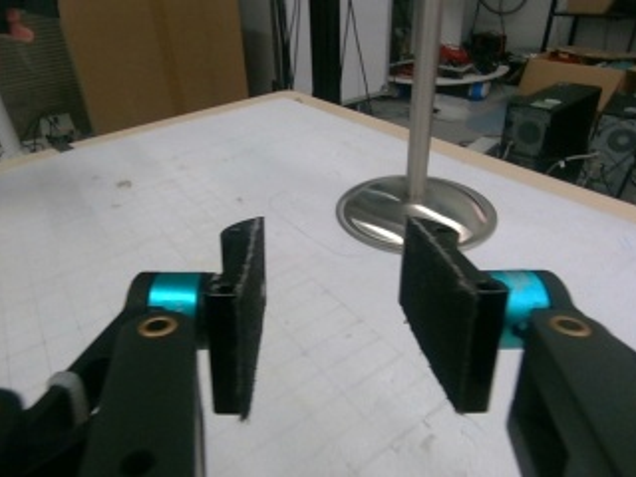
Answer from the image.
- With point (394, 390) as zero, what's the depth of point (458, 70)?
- 8.3 ft
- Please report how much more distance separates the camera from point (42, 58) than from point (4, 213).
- 5.8 ft
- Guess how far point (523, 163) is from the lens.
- 5.4 ft
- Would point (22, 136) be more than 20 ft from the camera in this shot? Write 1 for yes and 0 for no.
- 0
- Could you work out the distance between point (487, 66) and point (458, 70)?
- 0.9 ft
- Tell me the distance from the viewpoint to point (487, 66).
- 9.5 ft
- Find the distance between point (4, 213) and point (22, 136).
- 7.4 ft
